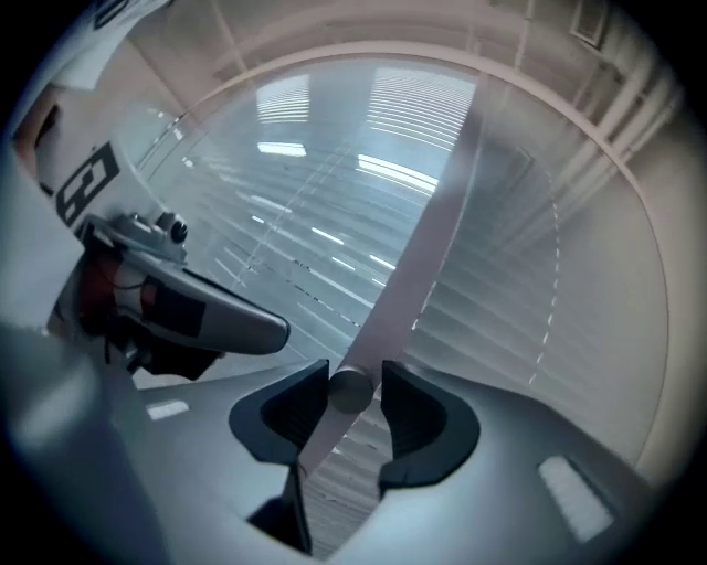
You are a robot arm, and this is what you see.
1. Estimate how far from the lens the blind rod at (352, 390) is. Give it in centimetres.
9.3
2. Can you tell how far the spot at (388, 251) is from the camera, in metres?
0.168
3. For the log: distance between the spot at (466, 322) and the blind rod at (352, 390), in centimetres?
11.7
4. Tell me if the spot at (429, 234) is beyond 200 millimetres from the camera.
No.
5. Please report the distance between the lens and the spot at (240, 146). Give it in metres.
0.285
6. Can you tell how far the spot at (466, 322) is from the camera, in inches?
5.4
